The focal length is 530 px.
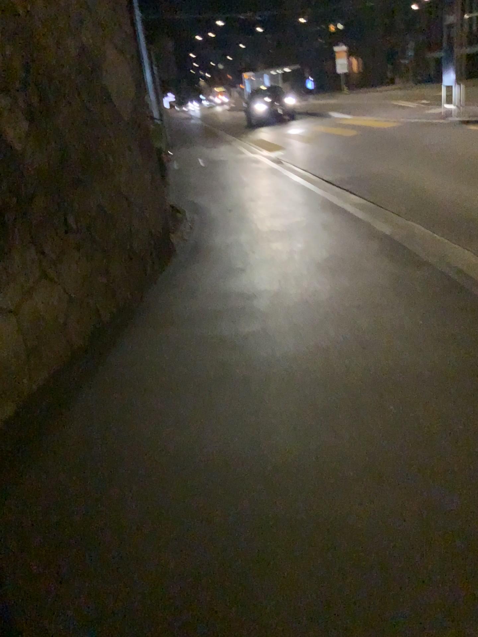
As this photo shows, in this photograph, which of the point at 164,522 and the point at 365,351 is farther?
the point at 365,351

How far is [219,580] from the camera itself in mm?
1666

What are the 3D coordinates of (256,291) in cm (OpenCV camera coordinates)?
(14, -15, 401)

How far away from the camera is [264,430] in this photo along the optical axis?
2.36 metres

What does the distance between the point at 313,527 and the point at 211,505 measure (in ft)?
1.28

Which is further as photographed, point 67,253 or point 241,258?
point 241,258

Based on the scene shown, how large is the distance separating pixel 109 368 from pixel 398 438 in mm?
1689

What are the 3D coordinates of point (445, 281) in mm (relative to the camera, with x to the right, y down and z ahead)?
(1504, -220, 3836)

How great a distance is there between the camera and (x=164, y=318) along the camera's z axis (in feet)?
12.2

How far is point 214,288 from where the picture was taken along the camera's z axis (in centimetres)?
418

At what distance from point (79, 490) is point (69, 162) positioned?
2156 millimetres

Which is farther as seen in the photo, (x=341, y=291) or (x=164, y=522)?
(x=341, y=291)

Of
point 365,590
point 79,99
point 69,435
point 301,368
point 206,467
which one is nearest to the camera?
point 365,590

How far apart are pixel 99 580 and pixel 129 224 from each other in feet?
10.1

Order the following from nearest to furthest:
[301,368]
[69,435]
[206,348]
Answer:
[69,435]
[301,368]
[206,348]

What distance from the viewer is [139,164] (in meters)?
4.57

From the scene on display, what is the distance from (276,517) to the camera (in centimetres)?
188

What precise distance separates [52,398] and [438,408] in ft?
6.42

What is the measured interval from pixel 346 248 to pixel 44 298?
2728 millimetres

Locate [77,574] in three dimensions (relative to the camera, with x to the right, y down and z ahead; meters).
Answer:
(-0.53, 0.87, 1.74)

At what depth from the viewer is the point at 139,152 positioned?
457cm

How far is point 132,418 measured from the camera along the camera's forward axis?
8.46 feet

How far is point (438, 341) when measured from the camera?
298cm
